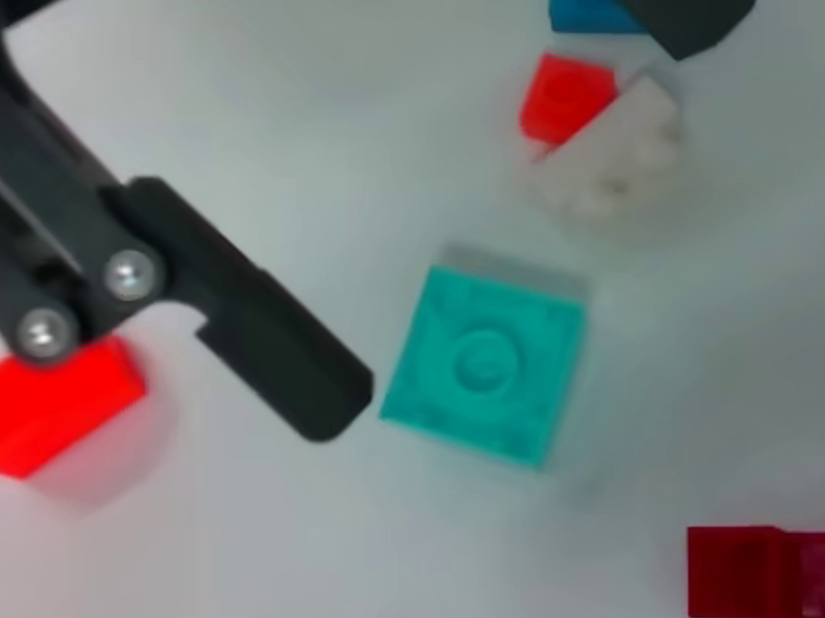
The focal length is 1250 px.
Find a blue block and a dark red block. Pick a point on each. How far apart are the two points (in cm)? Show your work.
Blue block: at (488, 363), depth ~ 23.7 cm
Dark red block: at (772, 575), depth ~ 21.5 cm
Gap in the image plane ~ 5.9 cm
Depth gap = 23.7 - 21.5 = 2.2 cm
Distance = sqrt(gap in the image plane**2 + depth gap**2) = sqrt(5.9**2 + 2.2**2) = 6.3 cm
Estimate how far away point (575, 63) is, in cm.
25.6
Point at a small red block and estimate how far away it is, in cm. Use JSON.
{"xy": [21, 413], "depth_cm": 24.3}
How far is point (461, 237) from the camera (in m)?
0.26
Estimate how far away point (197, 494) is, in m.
0.25
